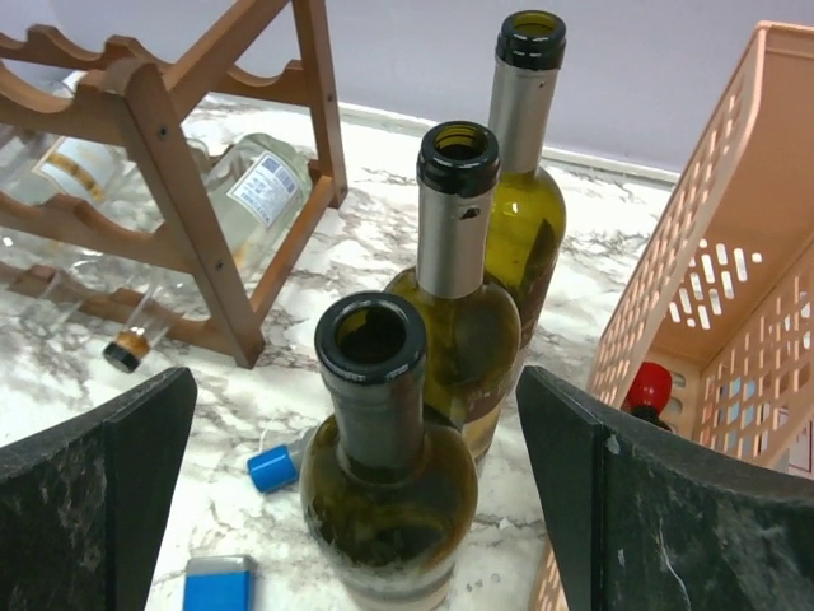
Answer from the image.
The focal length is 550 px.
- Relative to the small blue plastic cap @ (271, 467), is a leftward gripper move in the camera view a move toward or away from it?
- Toward.
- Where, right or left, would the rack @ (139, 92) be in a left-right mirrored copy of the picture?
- Right.
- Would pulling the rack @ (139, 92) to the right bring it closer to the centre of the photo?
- Yes.
